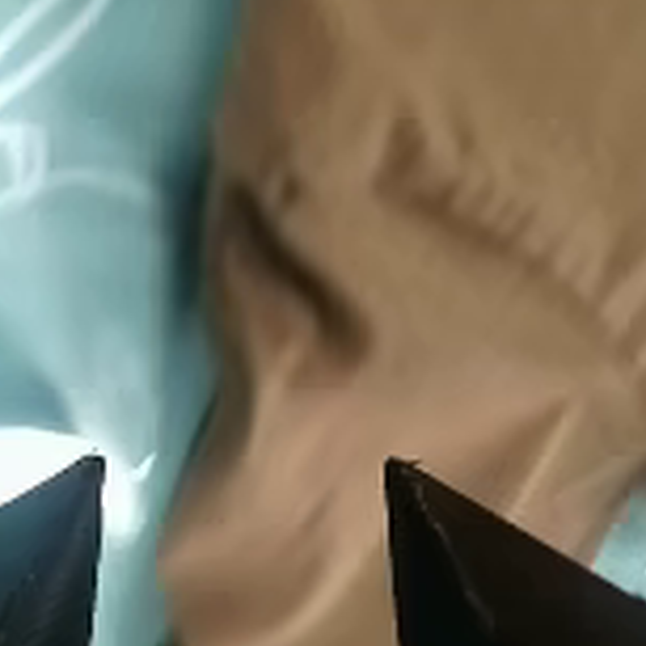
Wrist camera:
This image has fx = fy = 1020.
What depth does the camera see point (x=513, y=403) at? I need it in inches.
10.4

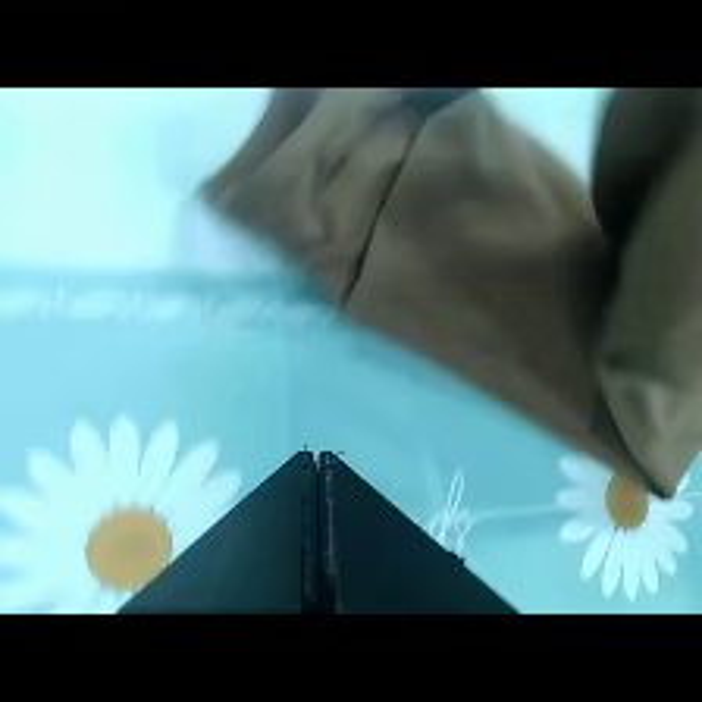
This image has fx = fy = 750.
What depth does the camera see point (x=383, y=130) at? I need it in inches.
16.7

